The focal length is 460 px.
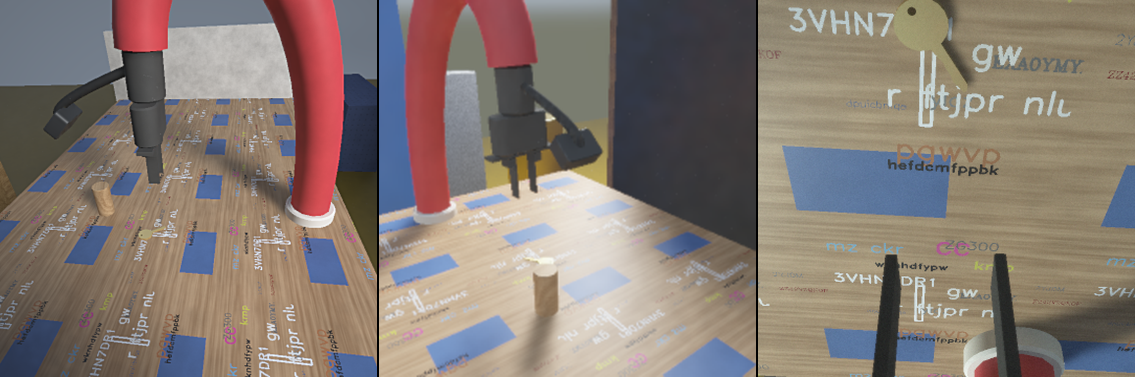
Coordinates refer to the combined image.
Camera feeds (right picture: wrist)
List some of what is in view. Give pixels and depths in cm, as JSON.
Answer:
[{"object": "key", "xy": [926, 32], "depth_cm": 21.8}]

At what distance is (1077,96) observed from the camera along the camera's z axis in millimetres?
244

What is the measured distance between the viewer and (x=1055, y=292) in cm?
36.4

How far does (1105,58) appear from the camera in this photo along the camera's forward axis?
0.751 feet

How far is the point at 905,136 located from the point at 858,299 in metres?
0.17

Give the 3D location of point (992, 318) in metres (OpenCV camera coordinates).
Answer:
(0.038, 0.110, 0.392)

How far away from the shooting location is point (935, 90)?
0.24 m

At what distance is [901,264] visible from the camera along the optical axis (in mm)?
343

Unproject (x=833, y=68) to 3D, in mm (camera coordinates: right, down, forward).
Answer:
(-57, -61, 235)

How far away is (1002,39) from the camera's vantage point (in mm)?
223

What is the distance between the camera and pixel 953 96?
0.804 ft

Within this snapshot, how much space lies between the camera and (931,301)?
14.82 inches

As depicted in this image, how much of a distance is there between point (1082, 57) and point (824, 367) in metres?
0.38
